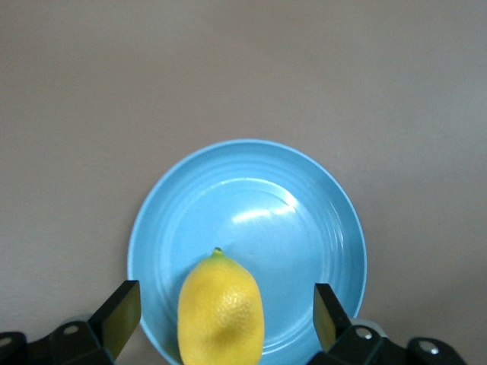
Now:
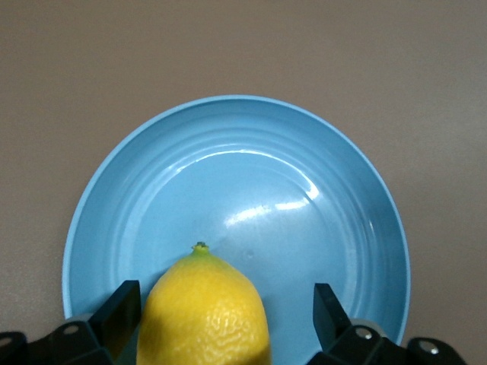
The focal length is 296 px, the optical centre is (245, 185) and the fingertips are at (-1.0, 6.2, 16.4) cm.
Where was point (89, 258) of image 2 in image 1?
[142, 258]
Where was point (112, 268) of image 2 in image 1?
[157, 264]
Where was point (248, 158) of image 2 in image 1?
[251, 183]
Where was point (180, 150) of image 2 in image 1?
[202, 179]
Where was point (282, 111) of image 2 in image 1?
[276, 150]
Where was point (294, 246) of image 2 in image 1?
[283, 248]
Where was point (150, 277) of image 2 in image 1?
[182, 270]
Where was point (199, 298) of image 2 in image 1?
[218, 285]
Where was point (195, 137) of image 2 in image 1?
[213, 169]
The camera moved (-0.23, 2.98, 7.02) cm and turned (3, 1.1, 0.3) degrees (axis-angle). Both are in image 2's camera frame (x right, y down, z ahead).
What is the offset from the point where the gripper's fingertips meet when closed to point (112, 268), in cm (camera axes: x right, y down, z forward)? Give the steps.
In image 1: (157, 264)
Lens distortion: small
Corrected for the turn = (157, 264) rotated by (-3, -1.1, -0.3) degrees = (150, 282)
Parallax in x = 150 - 112 = 38 px
Pixels from centre = 150 - 245 = -95 px
Depth = (focal length * move right - pixels from centre * move ahead) / parallax = (296 * (-0.23) - (-95) * 7.02) / 38 = (-68.08 - (-666.9)) / 38 = 598.82 / 38 = 15.8 cm
Right of the camera = (x - centre x) * depth / focal length = (112 - 245) * 15.8 / 296 = -7.1 cm
Down from the camera = (y - centre y) * depth / focal length = (268 - 185) * 15.8 / 296 = 4.4 cm
From the fingertips = (right, down, depth) - fingertips = (-7.1, 4.4, 15.8) - (-1.0, 6.2, 16.4) = (-6.1, -1.8, -0.6) cm
Is that point where the fingertips would close? no
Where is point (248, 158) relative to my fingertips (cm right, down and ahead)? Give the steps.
In image 1: (251, 183)
Lens distortion: small
Corrected for the turn = (251, 183) rotated by (-3, -1.1, -0.3) degrees = (245, 198)
Parallax in y = 198 - 158 = 40 px
Pixels from centre = 198 - 185 = 13 px
Depth = (focal length * move down - pixels from centre * move ahead) / parallax = (296 * 2.98 - 13 * 7.02) / 40 = (882.08 - 91.26) / 40 = 790.82 / 40 = 19.8 cm
Right of the camera = (x - centre x) * depth / focal length = (248 - 245) * 19.8 / 296 = 0.2 cm
Down from the camera = (y - centre y) * depth / focal length = (158 - 185) * 19.8 / 296 = -1.8 cm
From the fingertips = (right, down, depth) - fingertips = (0.2, -1.8, 19.8) - (-1.0, 6.2, 16.4) = (1.2, -8.0, 3.4) cm
Is that point where the fingertips would close? no
